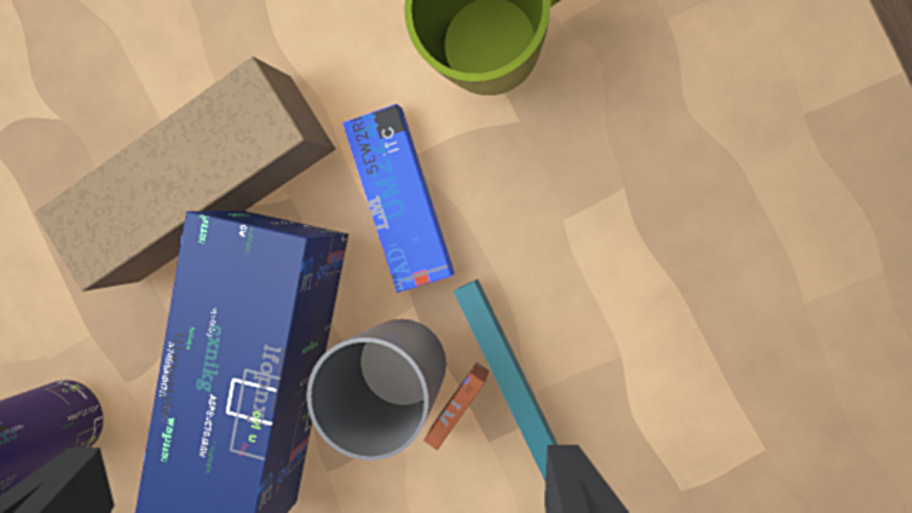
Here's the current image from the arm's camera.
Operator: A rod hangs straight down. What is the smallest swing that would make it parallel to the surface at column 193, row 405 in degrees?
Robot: 90
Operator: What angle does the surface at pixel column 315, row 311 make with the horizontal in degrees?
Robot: 90
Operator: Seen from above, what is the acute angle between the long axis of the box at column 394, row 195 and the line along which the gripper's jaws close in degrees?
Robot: 73
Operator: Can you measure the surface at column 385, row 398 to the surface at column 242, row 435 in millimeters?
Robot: 97
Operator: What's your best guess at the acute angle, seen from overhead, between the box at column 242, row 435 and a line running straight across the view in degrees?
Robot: 78
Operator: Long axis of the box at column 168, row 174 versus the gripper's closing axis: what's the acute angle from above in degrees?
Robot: 32
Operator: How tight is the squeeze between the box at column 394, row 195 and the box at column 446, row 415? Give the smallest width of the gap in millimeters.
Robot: 58
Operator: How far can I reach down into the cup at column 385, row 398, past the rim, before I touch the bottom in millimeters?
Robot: 84
